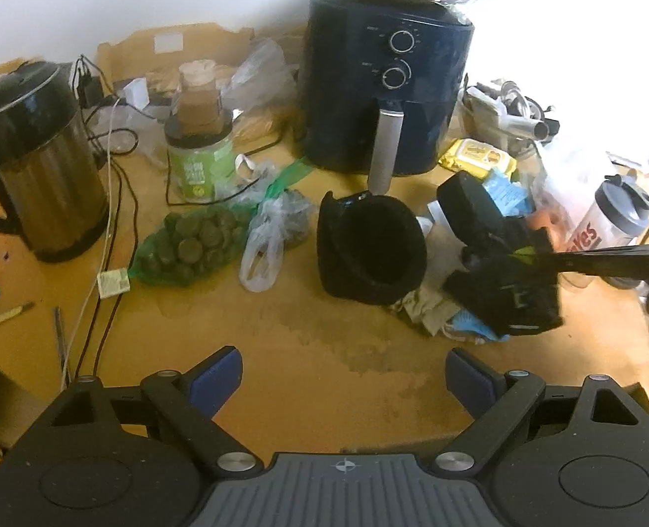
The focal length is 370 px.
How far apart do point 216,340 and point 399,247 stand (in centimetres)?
23.6

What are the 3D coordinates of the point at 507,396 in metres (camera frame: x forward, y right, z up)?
(0.076, 0.043, -0.032)

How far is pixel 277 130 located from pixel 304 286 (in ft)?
1.09

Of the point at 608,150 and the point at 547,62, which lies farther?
the point at 608,150

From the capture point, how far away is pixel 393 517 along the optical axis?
43 millimetres

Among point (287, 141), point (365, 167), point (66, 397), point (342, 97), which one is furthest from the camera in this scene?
point (287, 141)

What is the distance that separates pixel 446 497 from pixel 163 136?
2.141 ft

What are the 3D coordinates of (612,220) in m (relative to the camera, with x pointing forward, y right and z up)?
(0.359, 0.360, 0.056)

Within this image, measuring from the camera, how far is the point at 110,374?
34.6cm

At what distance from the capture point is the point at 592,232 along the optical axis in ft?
1.31

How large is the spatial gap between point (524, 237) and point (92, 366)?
19.31 inches

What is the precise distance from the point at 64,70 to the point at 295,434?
19.33 inches

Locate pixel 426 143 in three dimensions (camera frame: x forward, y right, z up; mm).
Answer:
(533, 155, 186)

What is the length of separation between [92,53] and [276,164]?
66.2 centimetres

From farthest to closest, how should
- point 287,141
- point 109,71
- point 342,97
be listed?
point 109,71
point 287,141
point 342,97

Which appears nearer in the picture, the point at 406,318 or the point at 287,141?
the point at 406,318

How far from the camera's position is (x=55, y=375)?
331 millimetres

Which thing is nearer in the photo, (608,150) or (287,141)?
(287,141)

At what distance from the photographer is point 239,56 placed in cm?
70.3

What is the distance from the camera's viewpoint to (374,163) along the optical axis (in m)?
0.48

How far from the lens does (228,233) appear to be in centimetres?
44.0

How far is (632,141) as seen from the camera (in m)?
0.83

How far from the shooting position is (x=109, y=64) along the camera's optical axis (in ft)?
2.21
